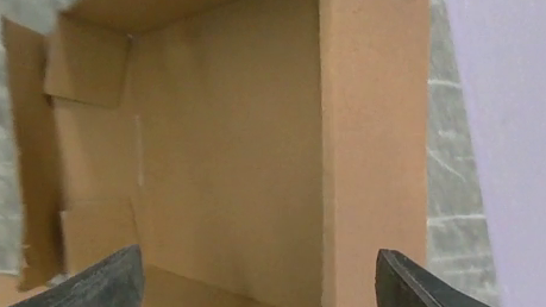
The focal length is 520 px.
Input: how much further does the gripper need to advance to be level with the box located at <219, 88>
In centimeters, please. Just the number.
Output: 17.5
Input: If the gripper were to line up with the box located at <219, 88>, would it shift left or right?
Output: left
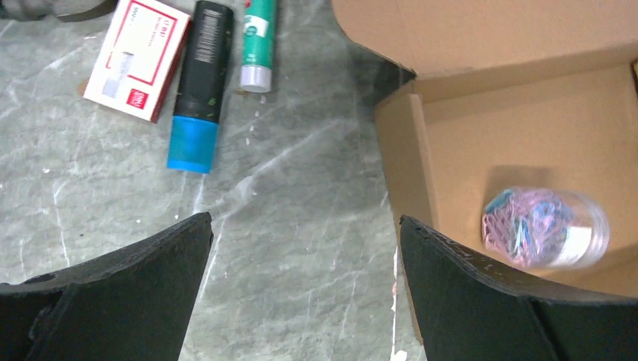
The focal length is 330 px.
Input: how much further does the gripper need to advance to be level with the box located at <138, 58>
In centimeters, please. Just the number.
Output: 9.2
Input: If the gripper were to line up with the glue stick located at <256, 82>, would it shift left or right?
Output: left
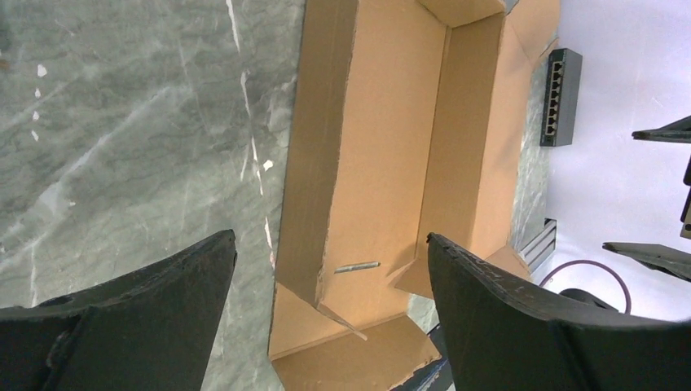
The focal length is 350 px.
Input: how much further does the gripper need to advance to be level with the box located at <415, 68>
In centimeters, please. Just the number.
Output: 23.4
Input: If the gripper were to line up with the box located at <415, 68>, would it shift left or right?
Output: right
